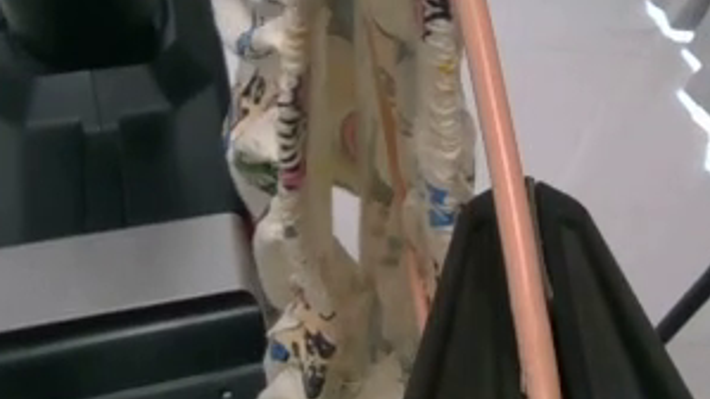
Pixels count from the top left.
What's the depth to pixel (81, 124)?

478 millimeters

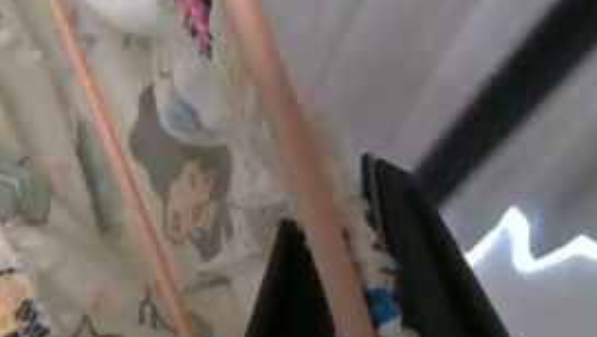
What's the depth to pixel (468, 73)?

1066 millimeters

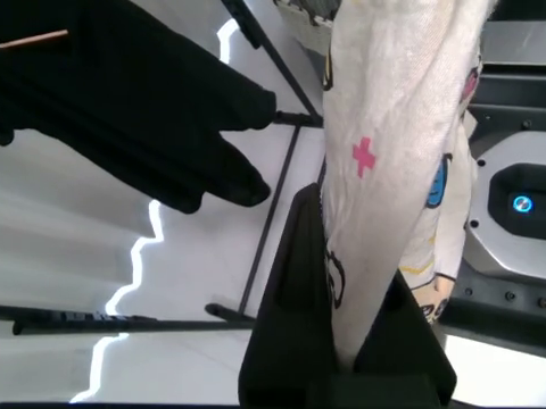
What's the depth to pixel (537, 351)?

285 millimeters

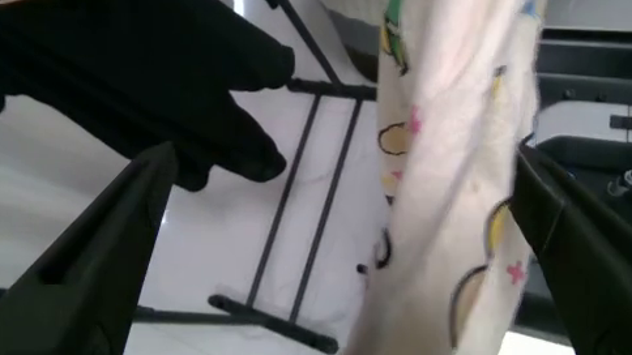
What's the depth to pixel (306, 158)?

1326 millimeters

